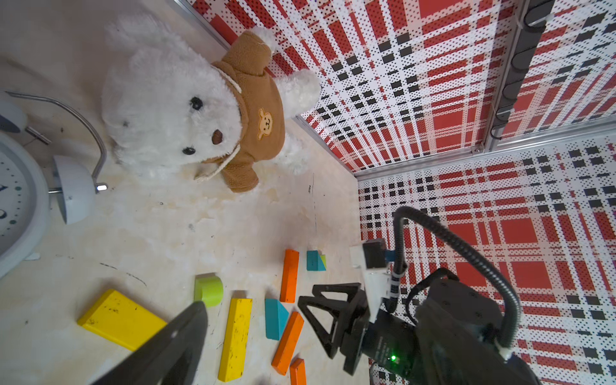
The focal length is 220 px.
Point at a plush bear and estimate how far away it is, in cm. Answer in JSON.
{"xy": [187, 110], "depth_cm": 20.2}
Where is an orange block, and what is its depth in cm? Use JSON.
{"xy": [292, 255], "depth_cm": 42.3}
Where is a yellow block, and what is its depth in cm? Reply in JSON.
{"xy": [116, 318], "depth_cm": 19.0}
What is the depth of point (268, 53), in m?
0.280
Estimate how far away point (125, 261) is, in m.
0.213
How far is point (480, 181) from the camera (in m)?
0.718
